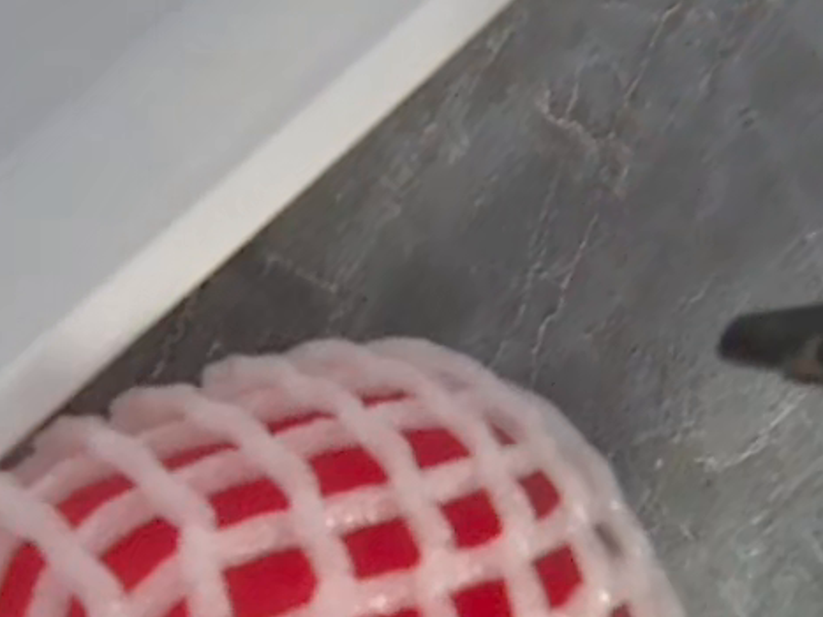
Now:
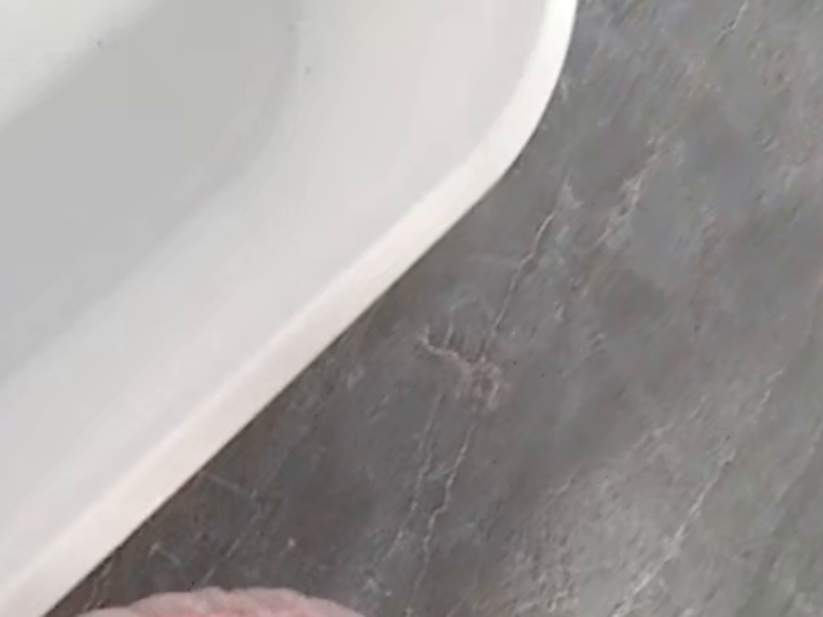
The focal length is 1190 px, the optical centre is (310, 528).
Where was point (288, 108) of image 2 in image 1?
out of view
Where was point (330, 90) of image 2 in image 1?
out of view
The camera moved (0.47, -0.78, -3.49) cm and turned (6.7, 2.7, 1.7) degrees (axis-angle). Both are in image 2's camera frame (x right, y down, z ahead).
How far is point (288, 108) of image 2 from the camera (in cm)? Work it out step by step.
In image 1: out of view, so can't triangulate
Depth by eye ≈ 22.5 cm
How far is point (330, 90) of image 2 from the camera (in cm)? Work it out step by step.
In image 1: out of view, so can't triangulate
Depth by eye ≈ 22.4 cm
